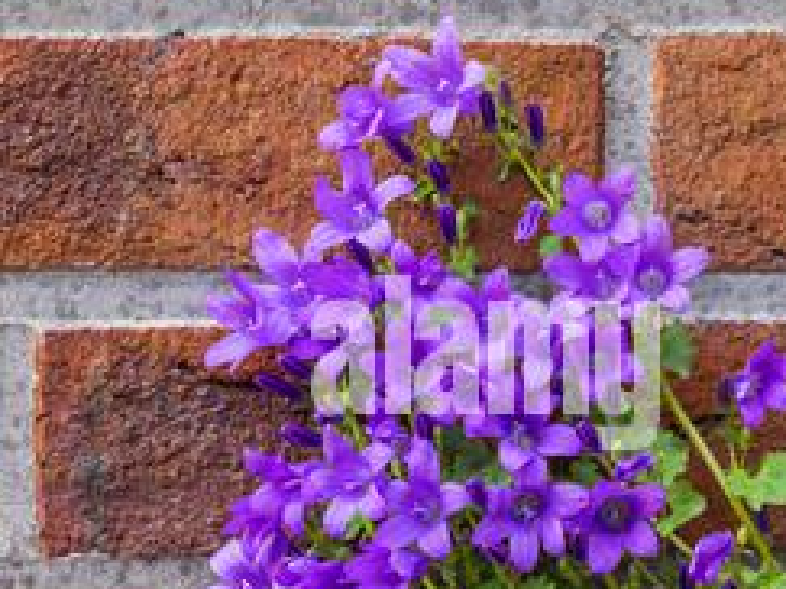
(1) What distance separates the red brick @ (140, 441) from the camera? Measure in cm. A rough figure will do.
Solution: Around 95 cm.
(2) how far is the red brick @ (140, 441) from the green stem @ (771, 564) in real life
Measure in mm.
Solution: Around 182 mm.
